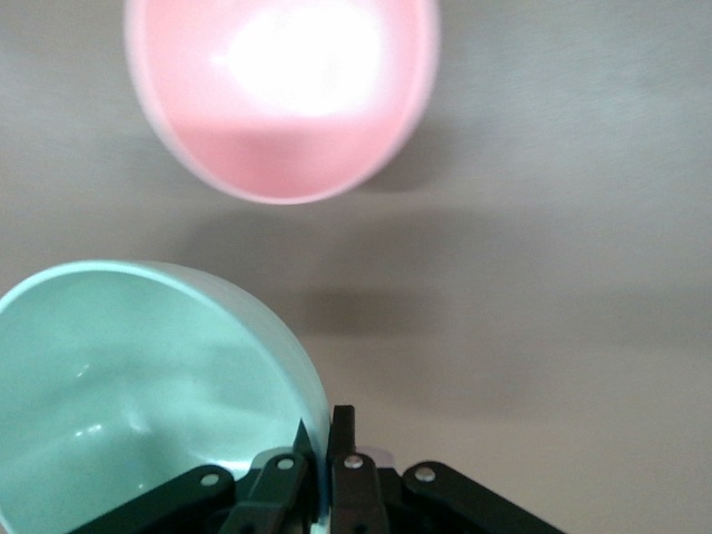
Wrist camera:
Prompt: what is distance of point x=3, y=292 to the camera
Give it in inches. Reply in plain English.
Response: Point x=3, y=292 lies at roughly 12.8 inches from the camera.

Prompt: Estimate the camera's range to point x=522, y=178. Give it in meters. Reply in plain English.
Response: Point x=522, y=178 appears at a camera distance of 0.236 meters.

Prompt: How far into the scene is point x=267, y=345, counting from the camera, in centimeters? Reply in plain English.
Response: Point x=267, y=345 is at a depth of 13.3 centimeters.

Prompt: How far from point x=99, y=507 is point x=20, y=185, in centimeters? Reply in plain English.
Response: From point x=20, y=185 to point x=99, y=507 it is 23.2 centimeters.

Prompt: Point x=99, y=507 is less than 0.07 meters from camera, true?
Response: No.

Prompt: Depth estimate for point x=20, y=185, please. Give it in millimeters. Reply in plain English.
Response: Point x=20, y=185 appears at a camera distance of 292 millimeters.

